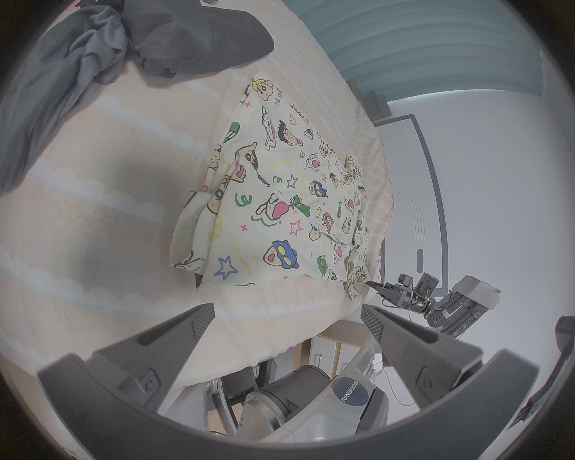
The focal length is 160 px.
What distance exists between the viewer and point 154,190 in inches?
4.32

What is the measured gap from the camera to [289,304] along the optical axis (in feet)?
0.762

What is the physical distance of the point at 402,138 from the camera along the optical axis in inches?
41.44

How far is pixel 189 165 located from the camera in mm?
134

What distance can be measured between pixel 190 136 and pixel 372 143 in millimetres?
953

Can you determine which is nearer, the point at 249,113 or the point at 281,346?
the point at 249,113

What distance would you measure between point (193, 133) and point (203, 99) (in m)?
0.055

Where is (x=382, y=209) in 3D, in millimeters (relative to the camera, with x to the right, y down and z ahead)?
(491, -106, 728)

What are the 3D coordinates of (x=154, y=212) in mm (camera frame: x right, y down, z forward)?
(-114, -15, 109)

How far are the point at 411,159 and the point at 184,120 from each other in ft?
4.818

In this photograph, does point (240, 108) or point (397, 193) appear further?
point (397, 193)

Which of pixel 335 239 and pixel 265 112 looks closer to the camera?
pixel 265 112

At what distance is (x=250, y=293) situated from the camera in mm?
179

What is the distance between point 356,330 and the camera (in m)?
0.892

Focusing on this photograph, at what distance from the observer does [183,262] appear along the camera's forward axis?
0.358ft

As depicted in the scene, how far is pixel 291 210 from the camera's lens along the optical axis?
21.6 centimetres

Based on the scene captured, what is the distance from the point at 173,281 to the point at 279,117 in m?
0.290

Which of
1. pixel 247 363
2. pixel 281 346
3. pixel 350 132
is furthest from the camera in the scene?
pixel 350 132

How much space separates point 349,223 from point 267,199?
1.084 feet

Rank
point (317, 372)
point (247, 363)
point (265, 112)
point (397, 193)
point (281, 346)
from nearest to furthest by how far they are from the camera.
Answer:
point (247, 363) < point (265, 112) < point (281, 346) < point (317, 372) < point (397, 193)

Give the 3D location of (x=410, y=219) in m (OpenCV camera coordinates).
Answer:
(0.847, -0.072, 0.908)

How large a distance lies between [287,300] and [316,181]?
0.240 metres

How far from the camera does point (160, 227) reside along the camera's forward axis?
0.369 feet
